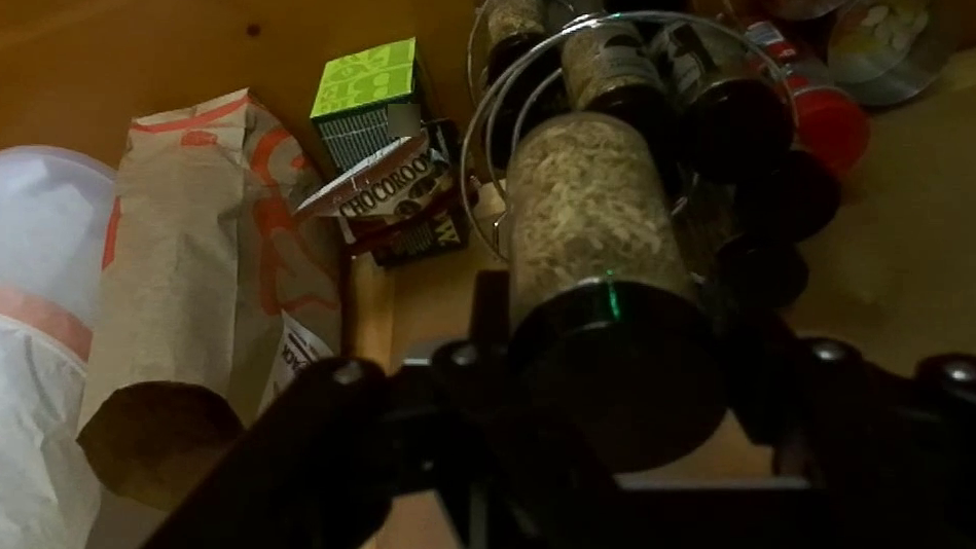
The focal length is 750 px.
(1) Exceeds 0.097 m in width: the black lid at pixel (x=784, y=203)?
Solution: no
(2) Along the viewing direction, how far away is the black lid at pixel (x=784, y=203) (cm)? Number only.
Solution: 33.5
